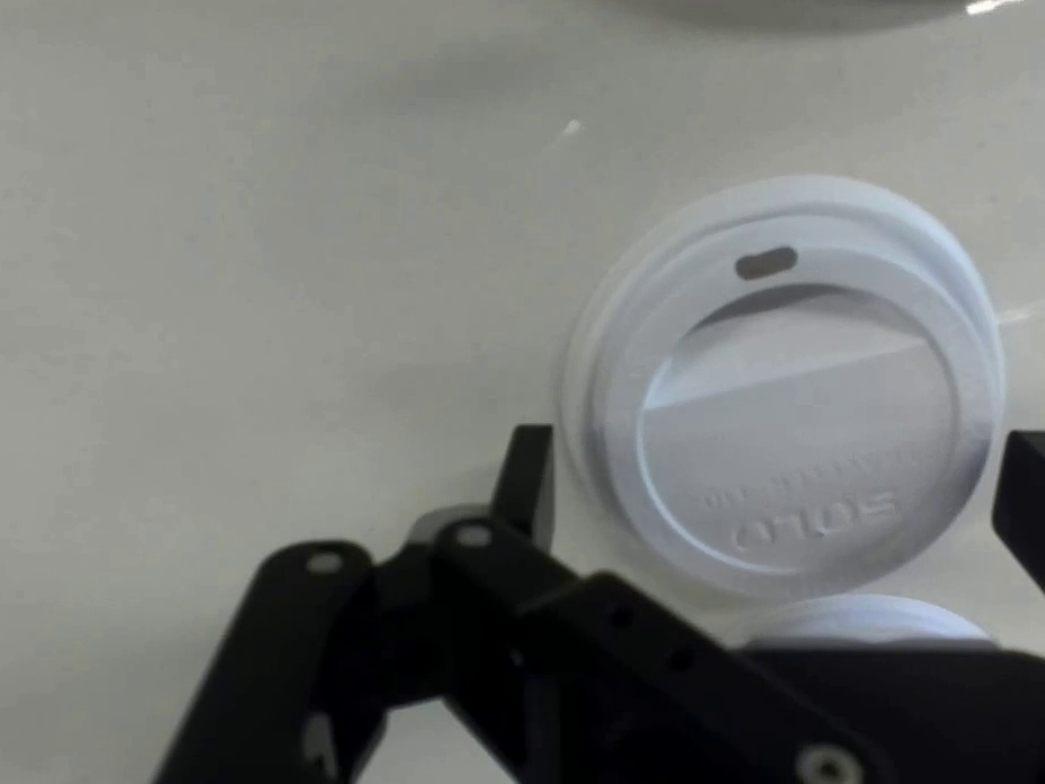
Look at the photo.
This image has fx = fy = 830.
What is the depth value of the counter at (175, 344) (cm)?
About 17.3 cm
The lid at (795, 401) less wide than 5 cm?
No
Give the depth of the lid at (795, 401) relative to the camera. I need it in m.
About 0.164 m
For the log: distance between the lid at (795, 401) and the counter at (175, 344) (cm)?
About 12.9 cm
